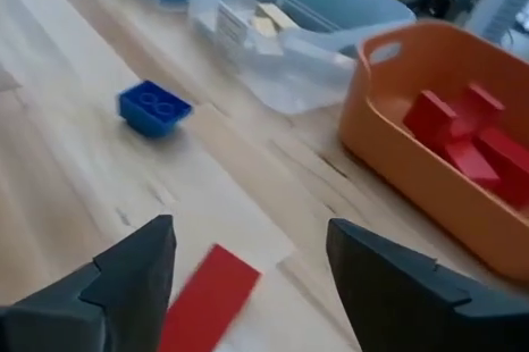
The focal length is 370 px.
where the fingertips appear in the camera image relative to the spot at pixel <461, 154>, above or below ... below
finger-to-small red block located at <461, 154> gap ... 236 mm
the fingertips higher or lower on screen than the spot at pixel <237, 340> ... higher
